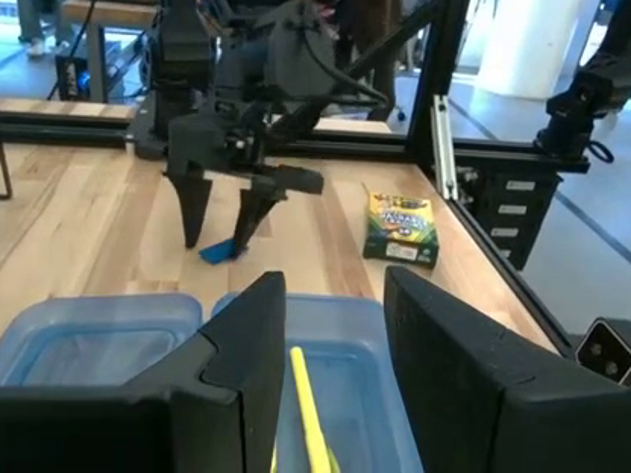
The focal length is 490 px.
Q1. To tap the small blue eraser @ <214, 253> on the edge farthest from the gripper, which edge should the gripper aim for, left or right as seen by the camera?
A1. left

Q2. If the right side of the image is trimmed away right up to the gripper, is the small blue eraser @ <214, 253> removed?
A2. no

